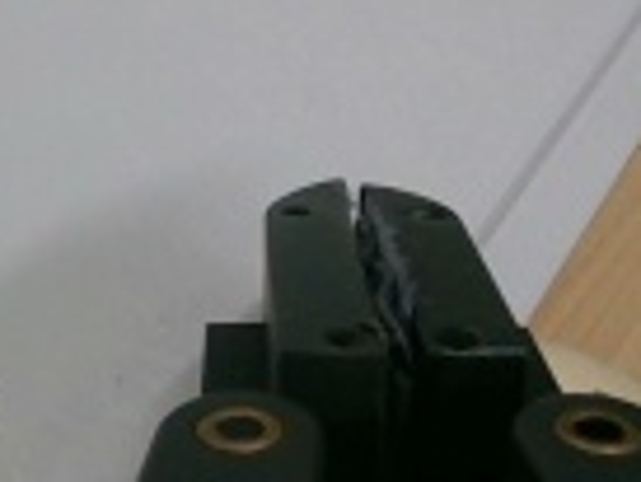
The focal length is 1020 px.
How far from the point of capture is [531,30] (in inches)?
6.19

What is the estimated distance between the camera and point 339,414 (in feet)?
0.262

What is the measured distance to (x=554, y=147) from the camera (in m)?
0.144

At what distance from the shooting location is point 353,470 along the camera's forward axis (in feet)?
0.265

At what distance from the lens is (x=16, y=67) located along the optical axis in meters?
0.145

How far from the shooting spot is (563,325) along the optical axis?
34.9 cm
